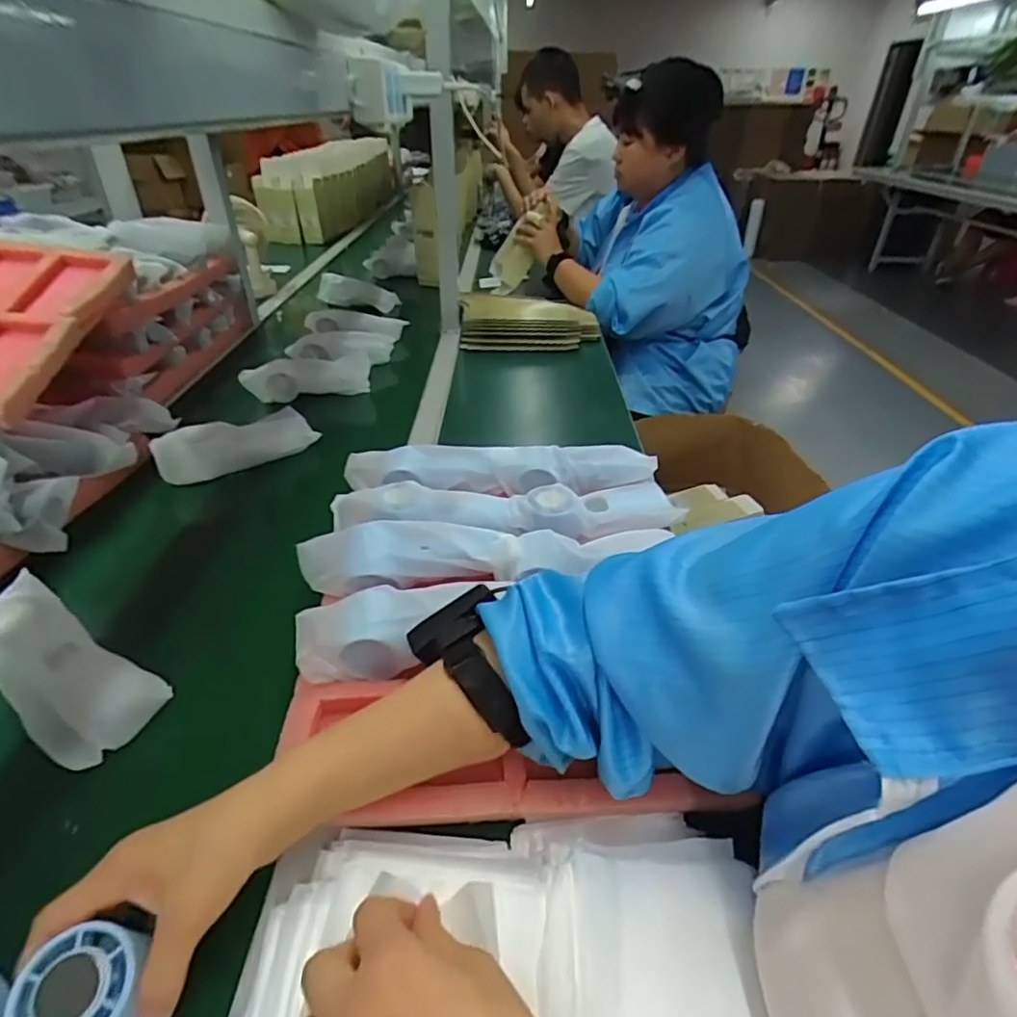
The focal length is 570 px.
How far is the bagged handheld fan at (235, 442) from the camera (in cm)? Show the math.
Opposite edges: (157, 468), (319, 432)
Physical size ≈ 22.3 cm
Apparent size = sqrt((319 - 157)^2 + (468 - 432)^2) = 166 px
Distance = focal length * physical size / apparent size = 570 * 22.3 / 166 = 76.6 cm
